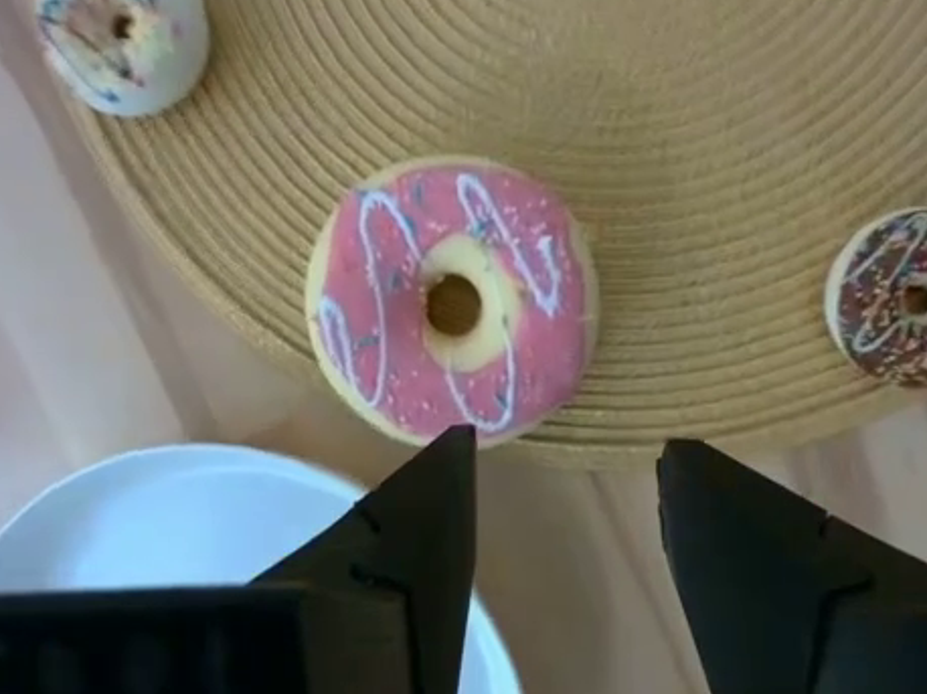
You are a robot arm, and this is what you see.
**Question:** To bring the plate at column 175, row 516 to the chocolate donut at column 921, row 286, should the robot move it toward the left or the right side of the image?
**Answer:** right

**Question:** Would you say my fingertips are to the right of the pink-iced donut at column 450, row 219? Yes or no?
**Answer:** yes

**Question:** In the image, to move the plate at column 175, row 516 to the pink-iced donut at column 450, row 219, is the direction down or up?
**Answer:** up

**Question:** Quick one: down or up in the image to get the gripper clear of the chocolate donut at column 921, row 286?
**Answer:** down

